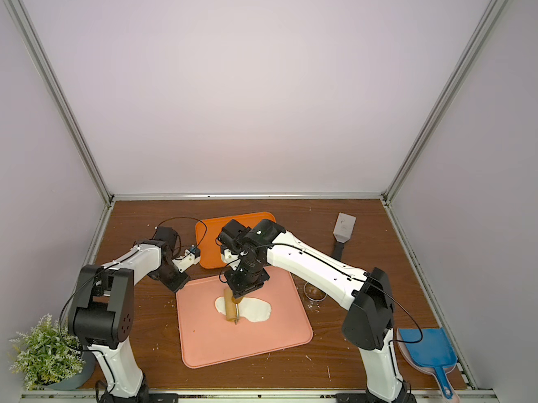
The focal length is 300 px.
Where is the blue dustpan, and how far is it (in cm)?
(436, 355), 82.1 cm
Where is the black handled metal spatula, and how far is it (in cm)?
(342, 231), 112.4 cm
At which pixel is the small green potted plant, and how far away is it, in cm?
(45, 355), 67.5 cm
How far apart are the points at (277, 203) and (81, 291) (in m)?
0.860
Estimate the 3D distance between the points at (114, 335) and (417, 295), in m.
0.925
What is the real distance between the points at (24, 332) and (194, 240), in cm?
56.0
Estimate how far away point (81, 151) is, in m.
1.065
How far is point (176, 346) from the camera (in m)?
0.855
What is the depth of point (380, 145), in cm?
106.8
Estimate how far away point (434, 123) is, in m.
0.976
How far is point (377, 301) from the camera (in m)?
0.543
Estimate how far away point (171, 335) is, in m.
0.875
